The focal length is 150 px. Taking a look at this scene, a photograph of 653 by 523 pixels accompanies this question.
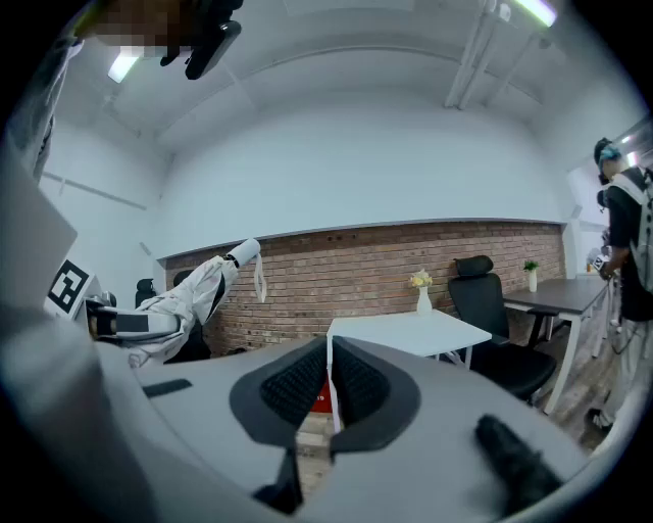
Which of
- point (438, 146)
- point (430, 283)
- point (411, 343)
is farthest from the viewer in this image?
point (438, 146)

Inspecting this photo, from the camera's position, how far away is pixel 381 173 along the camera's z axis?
1.077 metres

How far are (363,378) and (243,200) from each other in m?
1.523

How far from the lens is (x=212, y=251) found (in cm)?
143.1

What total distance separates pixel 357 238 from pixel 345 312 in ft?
1.924

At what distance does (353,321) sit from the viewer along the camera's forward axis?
1.062 m

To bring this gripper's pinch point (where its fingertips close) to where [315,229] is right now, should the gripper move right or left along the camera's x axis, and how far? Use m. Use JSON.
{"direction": "left", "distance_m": 0.089}

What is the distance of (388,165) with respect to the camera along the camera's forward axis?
1073 mm

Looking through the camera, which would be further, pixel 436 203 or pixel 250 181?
pixel 250 181

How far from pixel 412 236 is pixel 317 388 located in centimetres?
127.7

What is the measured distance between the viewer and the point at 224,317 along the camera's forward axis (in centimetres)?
133.8

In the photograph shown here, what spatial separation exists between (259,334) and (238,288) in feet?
1.557

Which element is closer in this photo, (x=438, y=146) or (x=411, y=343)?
(x=411, y=343)

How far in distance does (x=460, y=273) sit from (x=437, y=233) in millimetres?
372

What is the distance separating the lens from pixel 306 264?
1.248 meters

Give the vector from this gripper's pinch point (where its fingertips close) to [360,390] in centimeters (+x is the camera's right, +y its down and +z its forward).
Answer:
(2.5, 1.8, -3.7)

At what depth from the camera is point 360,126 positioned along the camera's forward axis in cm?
113.4

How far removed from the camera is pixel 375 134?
3.638 ft

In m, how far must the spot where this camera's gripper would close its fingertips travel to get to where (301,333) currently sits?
1.246

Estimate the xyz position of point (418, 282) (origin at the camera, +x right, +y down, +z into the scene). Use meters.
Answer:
(0.587, 0.142, 0.920)

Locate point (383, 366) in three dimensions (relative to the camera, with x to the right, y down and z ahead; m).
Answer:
(0.027, 0.052, 0.065)

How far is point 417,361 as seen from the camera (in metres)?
0.066

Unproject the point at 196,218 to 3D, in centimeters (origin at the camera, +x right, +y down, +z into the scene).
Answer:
(-141.5, -45.6, 132.2)

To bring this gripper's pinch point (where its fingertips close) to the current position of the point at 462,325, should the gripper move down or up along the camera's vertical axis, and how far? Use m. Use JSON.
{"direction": "down", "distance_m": 0.305}

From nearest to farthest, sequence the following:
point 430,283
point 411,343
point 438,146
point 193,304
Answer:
point 193,304 < point 411,343 < point 430,283 < point 438,146

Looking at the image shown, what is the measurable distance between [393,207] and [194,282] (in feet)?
3.824
